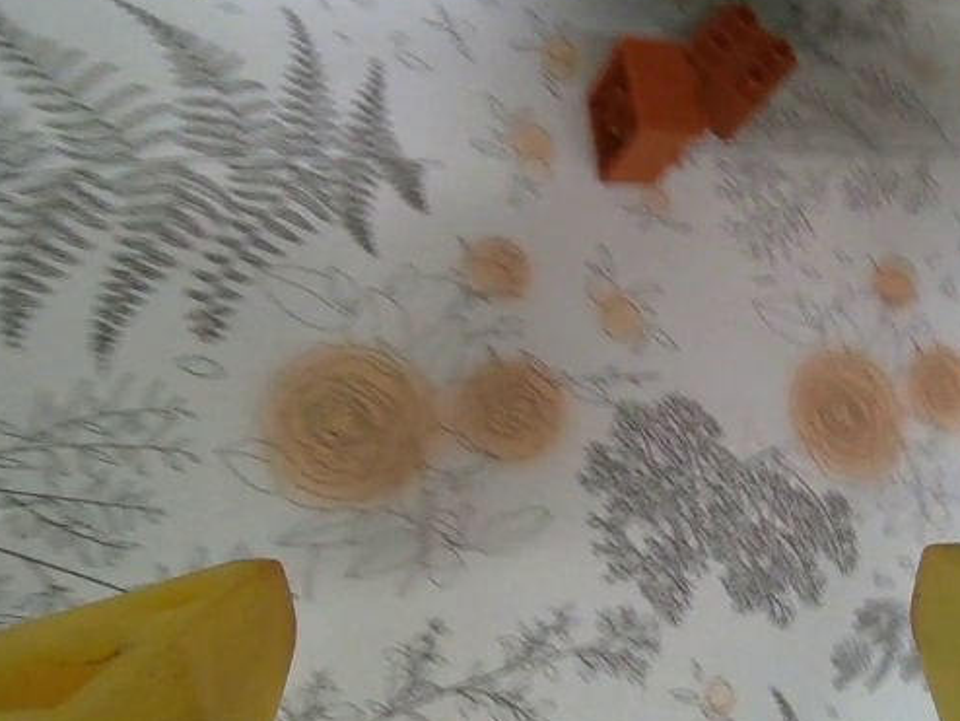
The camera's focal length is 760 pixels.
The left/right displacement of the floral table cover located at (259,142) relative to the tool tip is 8.9 cm left.
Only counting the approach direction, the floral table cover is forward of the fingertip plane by 13.0 cm.
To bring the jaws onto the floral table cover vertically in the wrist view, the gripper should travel 2.5 cm up.
